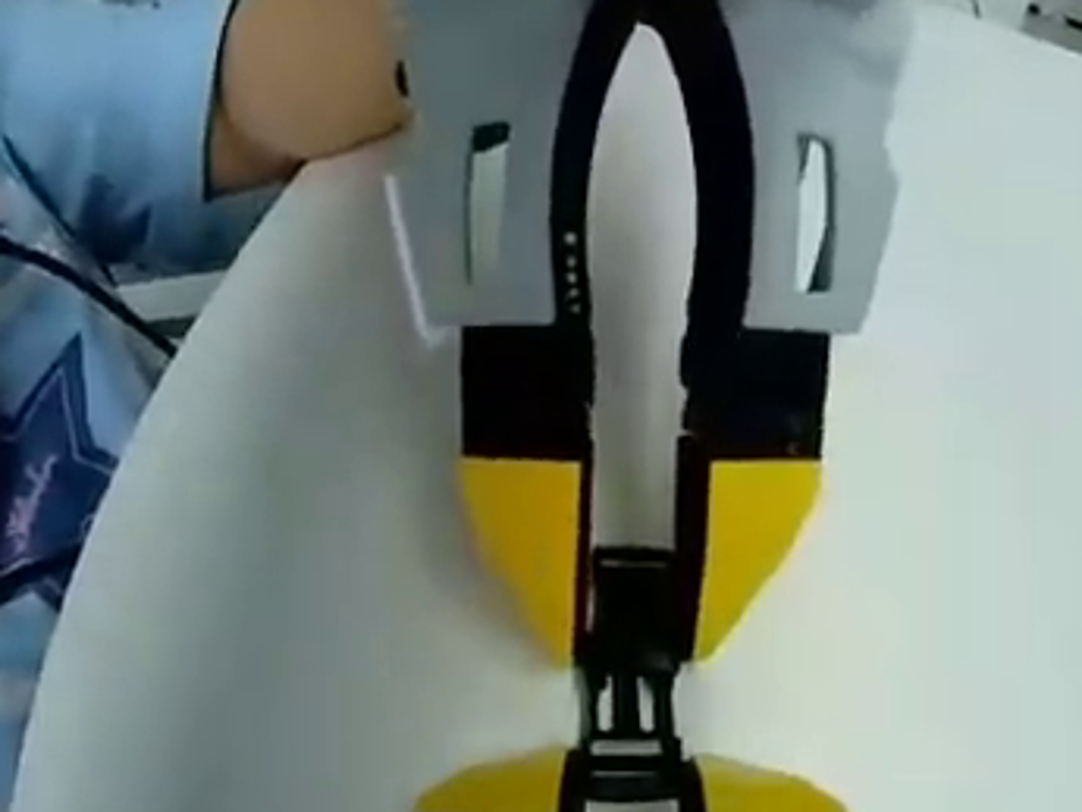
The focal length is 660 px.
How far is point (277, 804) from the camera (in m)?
0.114
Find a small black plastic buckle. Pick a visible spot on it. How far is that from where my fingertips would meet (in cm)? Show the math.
Where the fingertips would meet: at (692, 742), depth ≈ 12.8 cm
Small black plastic buckle: at (628, 663), depth ≈ 12.7 cm
Ahead = object depth − fingertip depth = 12.7 − 12.8 = -0.1 cm
Right of the fingertips ≈ -1.3 cm
Down from the fingertips ≈ -1.8 cm
Straight-line distance = √(ahead² + right² + down²) = √((-0.1)² + (-1.3)² + (-1.8)²) = 2.2 cm
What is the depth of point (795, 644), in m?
0.139
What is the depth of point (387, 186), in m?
0.224
